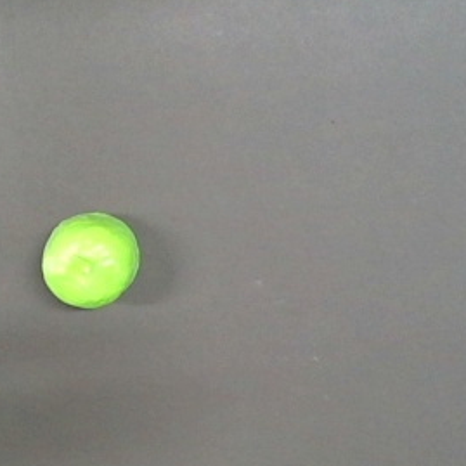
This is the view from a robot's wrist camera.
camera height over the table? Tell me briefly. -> It's 0.56 m up.
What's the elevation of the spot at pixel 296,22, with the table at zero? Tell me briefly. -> Its height is 0.00 m.
